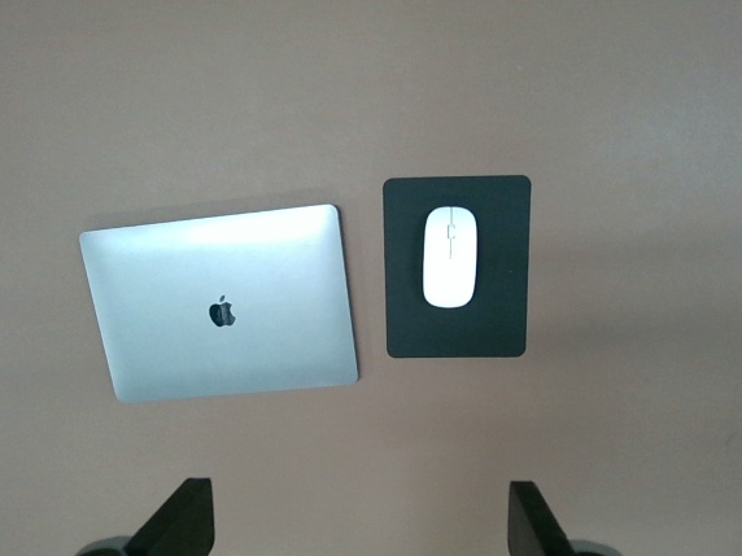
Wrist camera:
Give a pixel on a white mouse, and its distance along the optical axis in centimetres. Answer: (449, 255), 55.1 cm
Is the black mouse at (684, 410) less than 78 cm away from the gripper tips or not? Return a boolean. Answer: Not in view.
